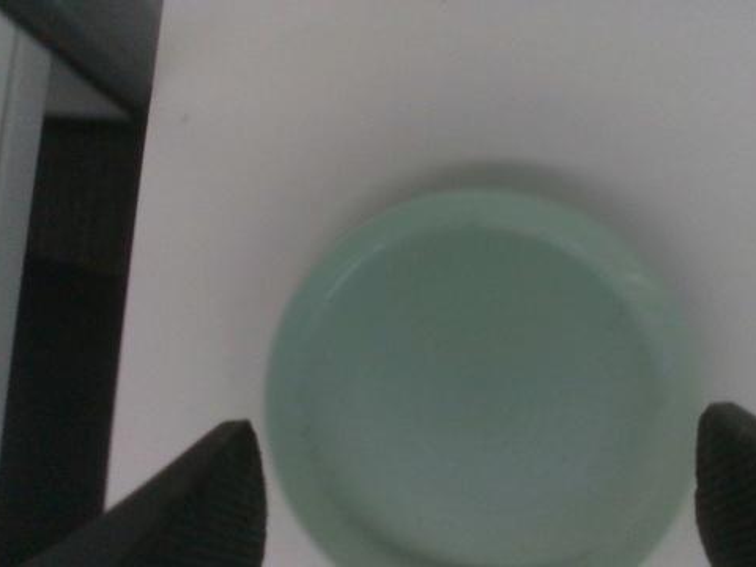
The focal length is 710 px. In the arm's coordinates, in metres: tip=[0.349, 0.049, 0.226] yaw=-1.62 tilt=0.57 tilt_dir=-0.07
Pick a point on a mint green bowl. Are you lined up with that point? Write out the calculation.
Mint green bowl: at (479, 378)
Going straight down, the gripper lands at: (477, 432)
Gap right in the picture: about 0.002 m
Gap up in the picture: about 0.023 m
Picture right, in the arm's axes = (cos(yaw), sin(yaw)) = (cos(-1.62), sin(-1.62)) = (-0.049, -0.999)
Picture up, in the arm's axes = (-sin(yaw), cos(yaw)) = (0.999, -0.049)
Move = gap right * picture right + gap up * picture up = 0.002 * (-0.049, -0.999) + 0.023 * (0.999, -0.049) = (0.023, -0.003) m
Target = tip + move = (0.349, 0.049) + (0.023, -0.003) = (0.372, 0.046) m
Distance to move = sqrt(0.023^2 + (-0.003)^2) = 0.023 m
Lined up (within 0.02 m)? 0.023 >= 0.02, so no
